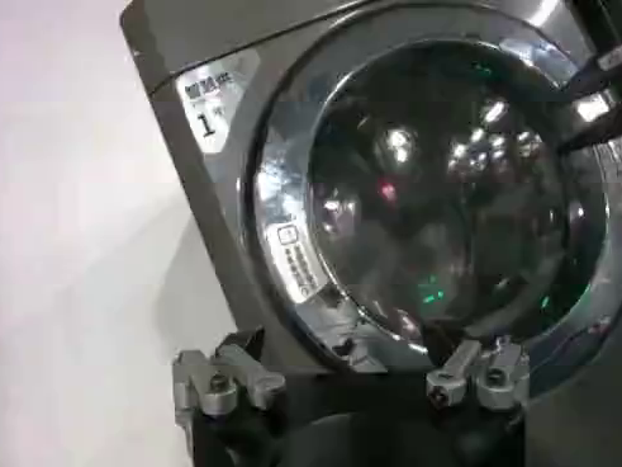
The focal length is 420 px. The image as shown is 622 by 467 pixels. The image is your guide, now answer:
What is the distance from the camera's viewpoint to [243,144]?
61.2 centimetres

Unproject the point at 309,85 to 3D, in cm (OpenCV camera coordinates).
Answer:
(-0.1, -21.8, 61.7)

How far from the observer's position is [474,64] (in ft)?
2.116

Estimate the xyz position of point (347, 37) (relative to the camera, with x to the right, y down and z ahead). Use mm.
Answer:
(56, -297, 630)

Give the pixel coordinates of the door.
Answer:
(454, 190)

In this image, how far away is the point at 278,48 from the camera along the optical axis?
634 mm

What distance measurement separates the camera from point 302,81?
2.033 feet

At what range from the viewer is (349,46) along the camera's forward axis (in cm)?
62.7

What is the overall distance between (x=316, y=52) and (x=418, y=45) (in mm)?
157

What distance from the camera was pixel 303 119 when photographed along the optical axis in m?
0.609

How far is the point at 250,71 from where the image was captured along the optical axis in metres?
0.628

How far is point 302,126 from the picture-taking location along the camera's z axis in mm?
608
